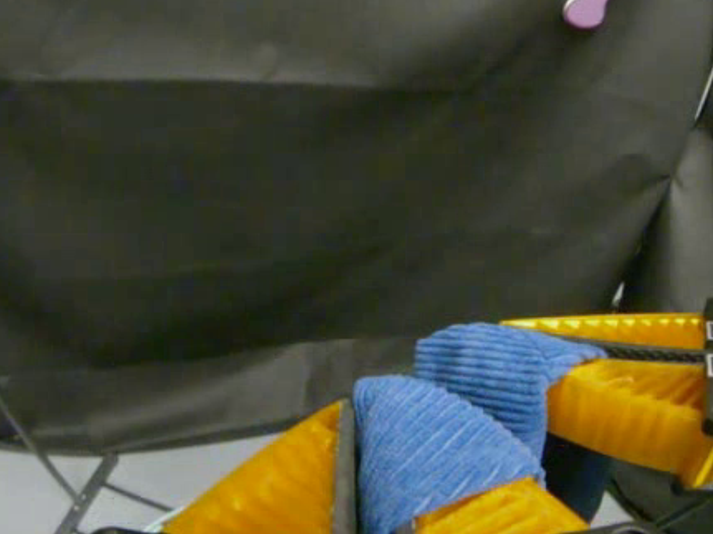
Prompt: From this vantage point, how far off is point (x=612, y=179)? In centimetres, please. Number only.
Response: 92.1

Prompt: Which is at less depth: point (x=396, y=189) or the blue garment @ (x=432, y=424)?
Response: blue garment @ (x=432, y=424)

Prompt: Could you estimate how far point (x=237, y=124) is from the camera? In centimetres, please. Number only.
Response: 61.8

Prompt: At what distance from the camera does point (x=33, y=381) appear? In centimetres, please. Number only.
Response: 79.9

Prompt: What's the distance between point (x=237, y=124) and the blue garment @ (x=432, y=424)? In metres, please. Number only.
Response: 0.578

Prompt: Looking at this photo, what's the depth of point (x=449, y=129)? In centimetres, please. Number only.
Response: 73.7

